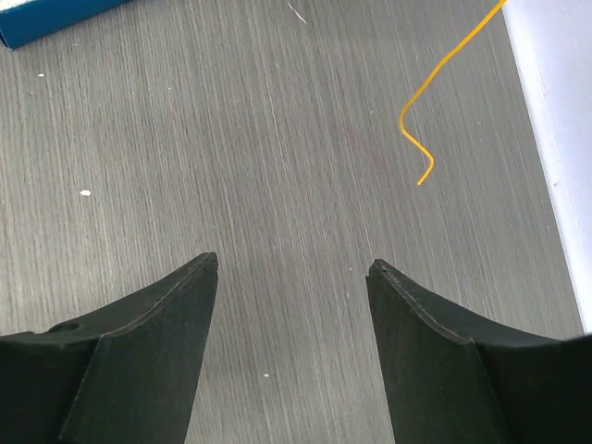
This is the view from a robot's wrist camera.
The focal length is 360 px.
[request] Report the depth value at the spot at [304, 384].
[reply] 10.7in
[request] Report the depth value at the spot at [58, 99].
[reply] 9.1in
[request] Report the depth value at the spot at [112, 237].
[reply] 9.1in
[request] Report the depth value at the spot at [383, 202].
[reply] 13.2in
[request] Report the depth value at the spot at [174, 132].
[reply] 10.3in
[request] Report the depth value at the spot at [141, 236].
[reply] 9.4in
